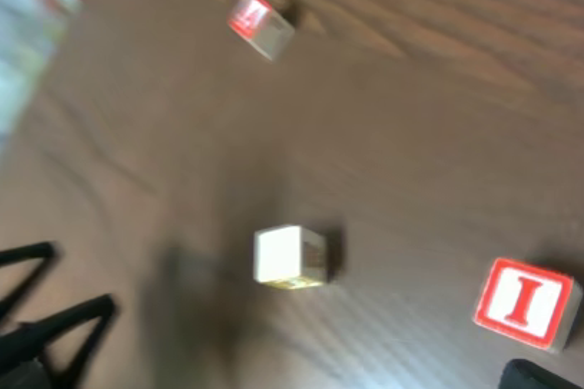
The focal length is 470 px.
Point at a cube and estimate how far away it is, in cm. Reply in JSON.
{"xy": [531, 295], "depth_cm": 18.5}
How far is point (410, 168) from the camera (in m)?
0.265
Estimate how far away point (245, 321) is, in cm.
31.5
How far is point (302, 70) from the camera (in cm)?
33.7
